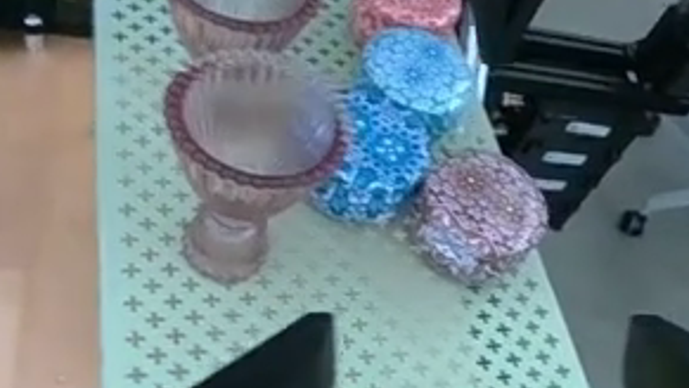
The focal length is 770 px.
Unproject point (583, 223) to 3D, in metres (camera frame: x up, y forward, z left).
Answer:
(-0.070, 1.773, -0.567)

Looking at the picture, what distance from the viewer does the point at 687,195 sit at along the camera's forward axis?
1819 millimetres

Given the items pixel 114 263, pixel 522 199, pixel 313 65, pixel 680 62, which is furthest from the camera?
pixel 680 62

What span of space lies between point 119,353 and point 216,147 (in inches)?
3.76

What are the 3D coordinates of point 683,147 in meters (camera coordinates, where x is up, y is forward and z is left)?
(0.128, 2.054, -0.939)

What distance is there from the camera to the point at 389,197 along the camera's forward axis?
364 millimetres

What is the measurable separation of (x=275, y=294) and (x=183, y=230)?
0.051 metres

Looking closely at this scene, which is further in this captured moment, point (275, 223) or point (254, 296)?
point (275, 223)

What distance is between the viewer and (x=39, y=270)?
47.2cm

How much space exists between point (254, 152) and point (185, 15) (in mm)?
75

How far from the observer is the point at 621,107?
712 millimetres

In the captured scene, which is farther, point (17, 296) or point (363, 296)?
point (17, 296)

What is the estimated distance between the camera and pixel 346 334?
13.45 inches

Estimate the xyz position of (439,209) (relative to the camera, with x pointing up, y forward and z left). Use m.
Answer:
(-0.007, 0.350, -0.044)

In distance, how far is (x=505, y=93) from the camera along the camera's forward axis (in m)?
0.722

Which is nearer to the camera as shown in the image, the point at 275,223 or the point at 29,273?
the point at 275,223

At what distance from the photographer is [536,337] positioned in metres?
0.366

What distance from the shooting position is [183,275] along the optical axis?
339 millimetres

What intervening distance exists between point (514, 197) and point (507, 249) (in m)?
0.031

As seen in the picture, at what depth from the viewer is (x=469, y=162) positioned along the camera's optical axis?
371 mm

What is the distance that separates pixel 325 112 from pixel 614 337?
145.8 centimetres

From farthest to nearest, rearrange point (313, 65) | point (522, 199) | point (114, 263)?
point (313, 65), point (522, 199), point (114, 263)

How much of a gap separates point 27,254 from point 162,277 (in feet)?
0.593
